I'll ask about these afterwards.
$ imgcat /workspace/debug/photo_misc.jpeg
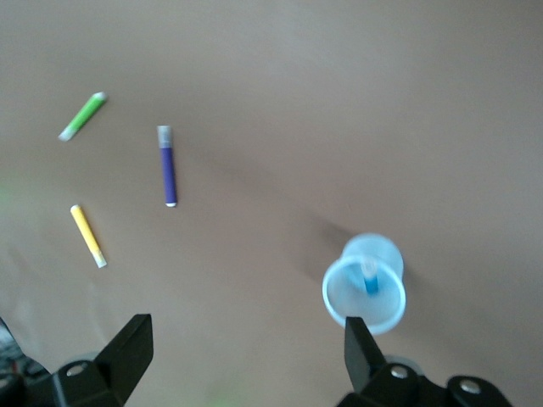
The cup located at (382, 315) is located 265 mm from the end effector's fingertips.
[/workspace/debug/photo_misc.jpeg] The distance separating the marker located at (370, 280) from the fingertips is 312 mm.
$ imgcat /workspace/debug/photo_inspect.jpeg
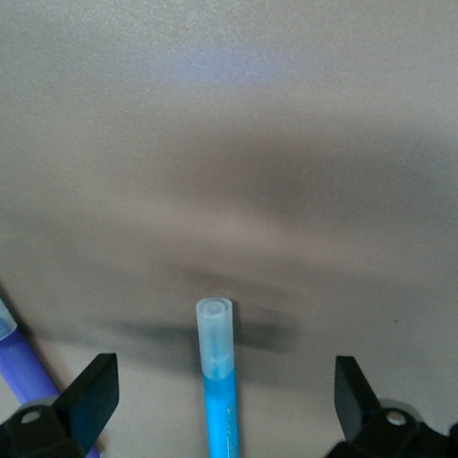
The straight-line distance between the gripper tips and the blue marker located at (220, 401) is 24 mm.
